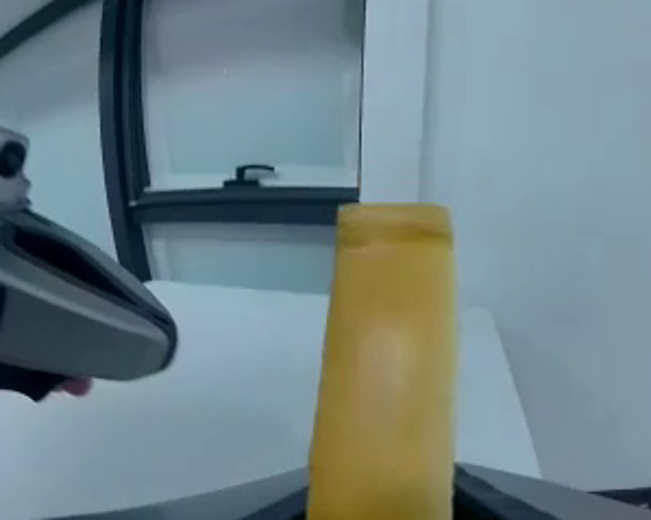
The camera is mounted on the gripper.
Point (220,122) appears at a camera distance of 105 cm.
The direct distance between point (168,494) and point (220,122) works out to 104 cm.
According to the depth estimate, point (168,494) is 25 cm from the camera.
